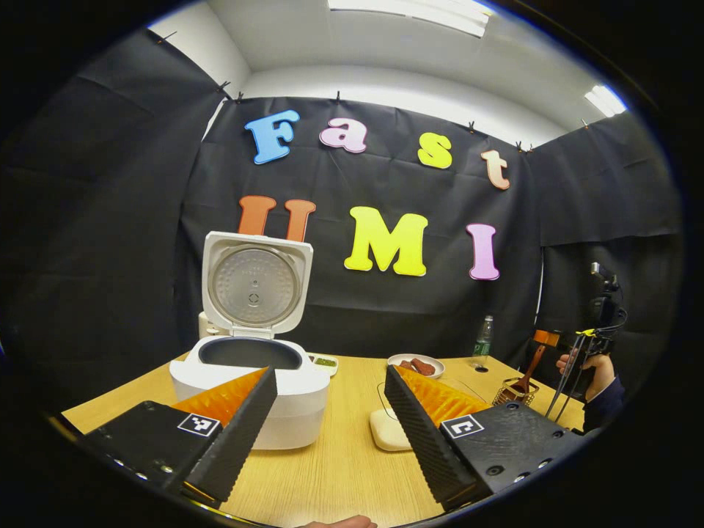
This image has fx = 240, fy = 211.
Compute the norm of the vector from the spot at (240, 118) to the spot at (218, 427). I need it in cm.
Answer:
Approximately 129.9 centimeters.
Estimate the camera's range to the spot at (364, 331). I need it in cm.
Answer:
Close to 88.6 centimeters.
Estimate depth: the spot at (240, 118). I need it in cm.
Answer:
It's about 85.4 centimeters away.
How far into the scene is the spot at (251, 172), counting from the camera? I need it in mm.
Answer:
About 864 millimeters from the camera.
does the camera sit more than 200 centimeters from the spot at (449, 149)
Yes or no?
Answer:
no
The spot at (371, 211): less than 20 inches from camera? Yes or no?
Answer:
no
